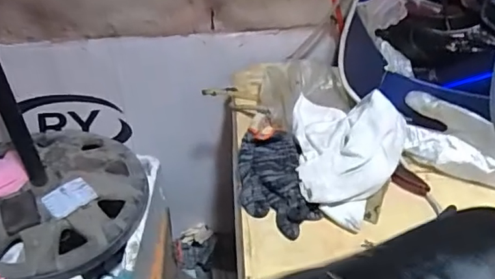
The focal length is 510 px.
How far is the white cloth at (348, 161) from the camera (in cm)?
61.2
